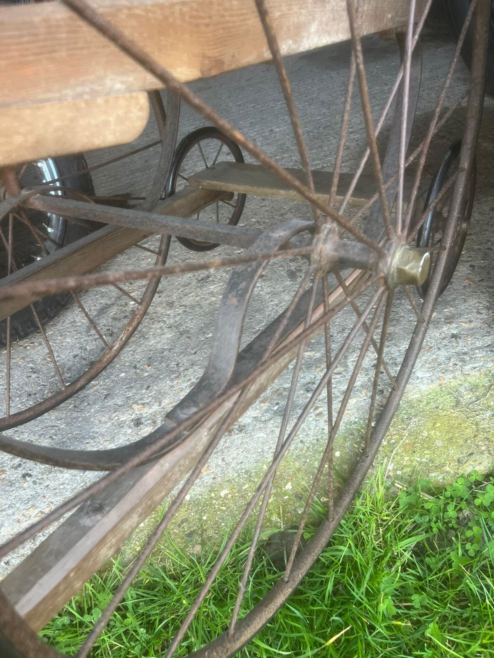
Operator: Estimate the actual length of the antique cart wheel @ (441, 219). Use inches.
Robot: Maybe 9.0 inches.
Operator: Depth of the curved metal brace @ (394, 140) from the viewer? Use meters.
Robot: About 1.245 meters from the camera.
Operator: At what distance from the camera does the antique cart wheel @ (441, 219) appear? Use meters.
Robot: About 1.350 meters.
